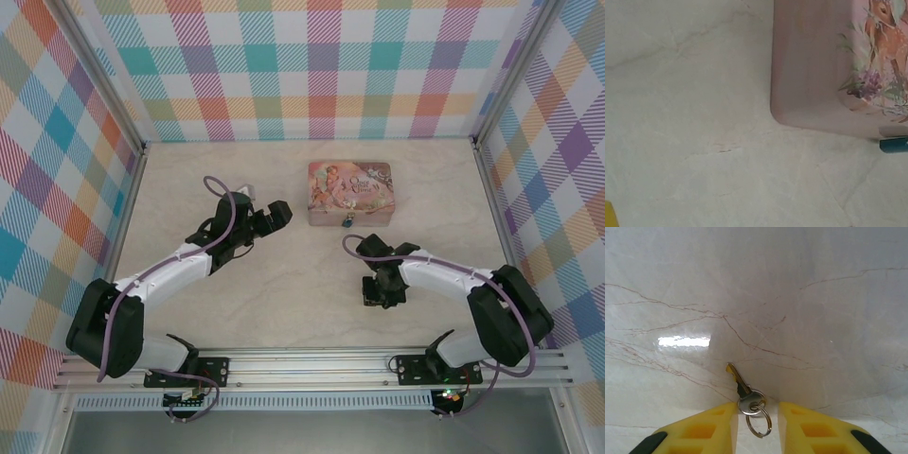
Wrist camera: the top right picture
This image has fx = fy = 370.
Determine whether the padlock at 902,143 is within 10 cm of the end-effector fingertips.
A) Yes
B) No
B
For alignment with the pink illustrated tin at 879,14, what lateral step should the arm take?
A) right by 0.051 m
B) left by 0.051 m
A
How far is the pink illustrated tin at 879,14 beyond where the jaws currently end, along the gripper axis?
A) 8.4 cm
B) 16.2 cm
B
